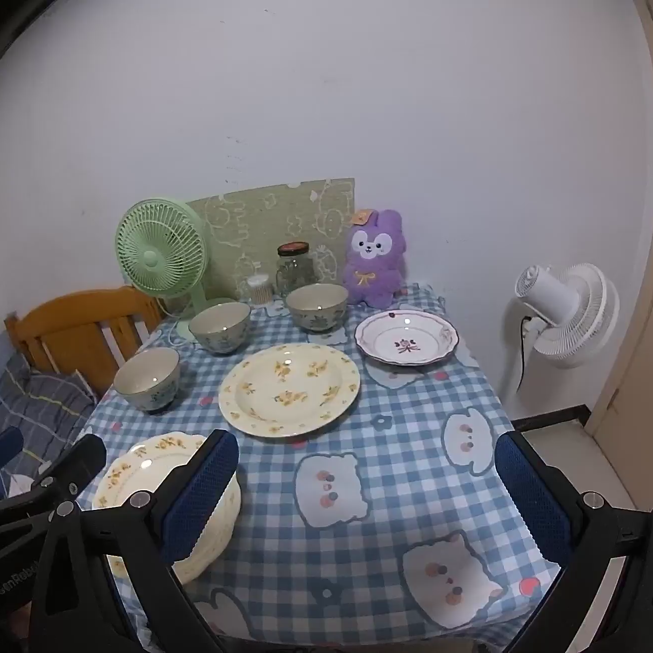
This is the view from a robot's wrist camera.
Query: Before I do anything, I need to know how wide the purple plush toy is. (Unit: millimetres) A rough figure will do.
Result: ~122 millimetres
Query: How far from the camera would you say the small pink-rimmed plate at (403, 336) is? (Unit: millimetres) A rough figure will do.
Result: ~566 millimetres
